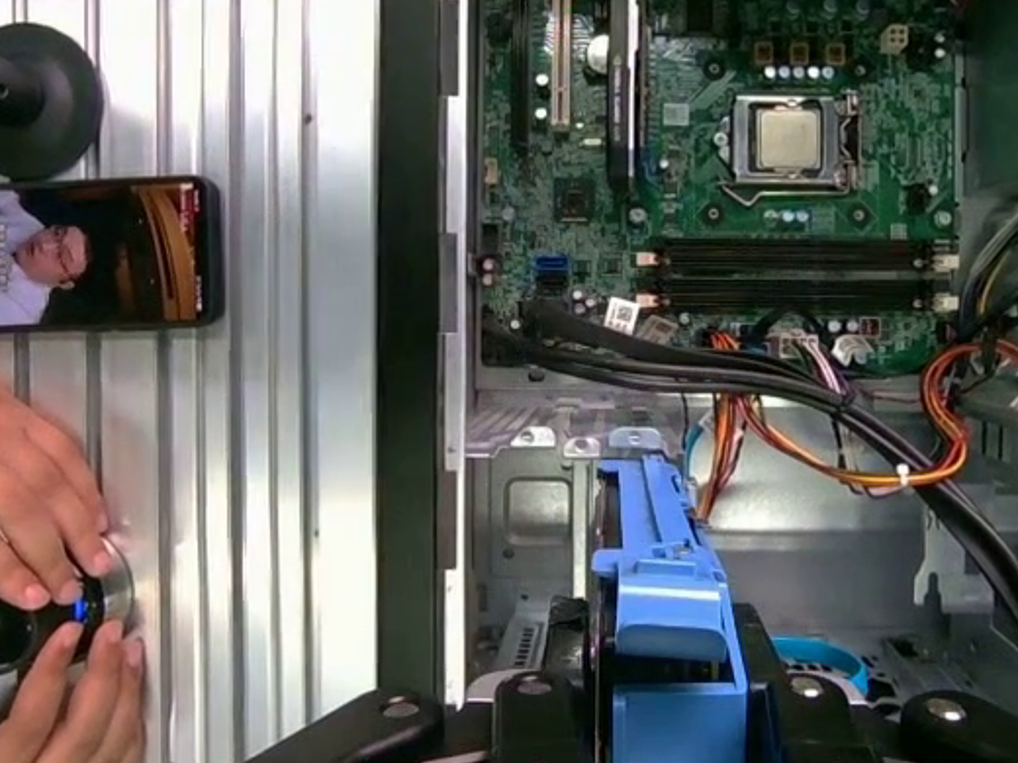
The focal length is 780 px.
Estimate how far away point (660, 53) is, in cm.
39.6
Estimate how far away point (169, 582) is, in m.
0.416
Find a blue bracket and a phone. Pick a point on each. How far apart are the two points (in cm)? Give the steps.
Blue bracket: at (680, 734), depth: about 11.5 cm
Phone: at (102, 255), depth: about 40.2 cm
Gap in the image plane: about 29.4 cm
Depth gap = 40.2 - 11.5 = 28.7 cm
Distance = sqrt(gap in the image plane^2 + depth gap^2) = sqrt(29.4^2 + 28.7^2) = 41.1 cm
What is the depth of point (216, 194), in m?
0.410
